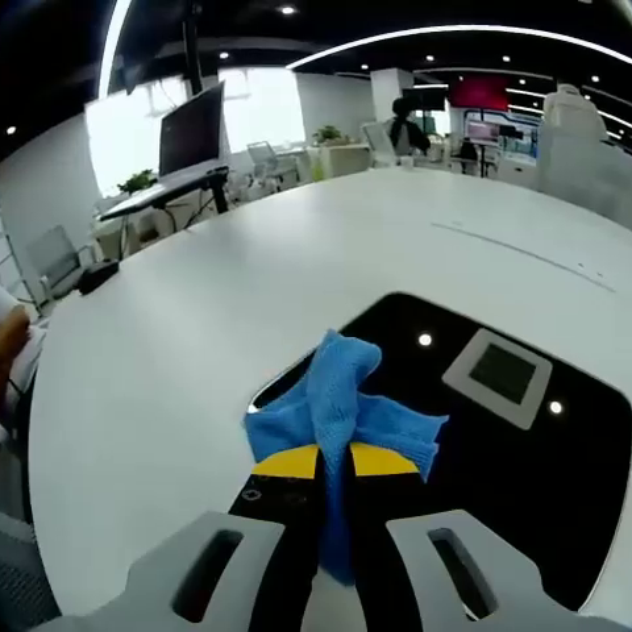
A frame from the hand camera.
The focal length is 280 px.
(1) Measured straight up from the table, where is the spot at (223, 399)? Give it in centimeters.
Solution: 0.0 centimetres
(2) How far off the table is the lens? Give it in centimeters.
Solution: 13.6 centimetres
